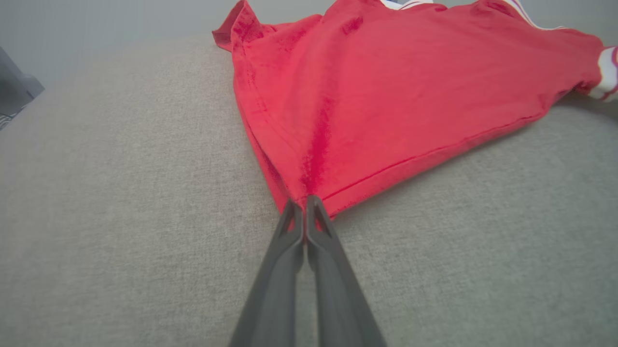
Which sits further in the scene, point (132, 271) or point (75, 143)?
point (75, 143)

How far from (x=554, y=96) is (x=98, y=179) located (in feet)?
1.107

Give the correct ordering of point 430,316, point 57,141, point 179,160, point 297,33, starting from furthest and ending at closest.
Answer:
point 297,33 → point 57,141 → point 179,160 → point 430,316

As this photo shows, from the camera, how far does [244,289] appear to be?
4.50 inches

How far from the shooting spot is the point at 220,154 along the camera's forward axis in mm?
162

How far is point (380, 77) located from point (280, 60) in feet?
0.302

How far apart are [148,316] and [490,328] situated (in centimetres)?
15.9

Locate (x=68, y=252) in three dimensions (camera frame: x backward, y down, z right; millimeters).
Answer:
(-126, 46, -132)

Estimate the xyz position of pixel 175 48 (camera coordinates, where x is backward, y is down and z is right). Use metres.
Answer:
(-0.287, -0.148, -0.162)

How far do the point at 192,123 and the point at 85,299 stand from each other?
125 millimetres

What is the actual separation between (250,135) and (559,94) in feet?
0.790

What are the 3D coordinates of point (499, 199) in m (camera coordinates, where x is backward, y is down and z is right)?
(-0.140, 0.018, 0.114)

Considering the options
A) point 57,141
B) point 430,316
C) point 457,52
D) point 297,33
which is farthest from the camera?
point 297,33

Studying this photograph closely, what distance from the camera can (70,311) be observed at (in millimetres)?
109

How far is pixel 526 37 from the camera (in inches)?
9.00

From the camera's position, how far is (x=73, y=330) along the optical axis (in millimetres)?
105

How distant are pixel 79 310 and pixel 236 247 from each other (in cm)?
8.0

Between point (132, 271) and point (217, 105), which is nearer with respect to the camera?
point (132, 271)

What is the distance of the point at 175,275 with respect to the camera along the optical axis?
0.386 feet

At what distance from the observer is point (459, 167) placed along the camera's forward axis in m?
0.151

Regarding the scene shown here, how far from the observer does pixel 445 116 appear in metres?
0.167

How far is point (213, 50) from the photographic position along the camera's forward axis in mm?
275

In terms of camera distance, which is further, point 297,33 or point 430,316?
point 297,33
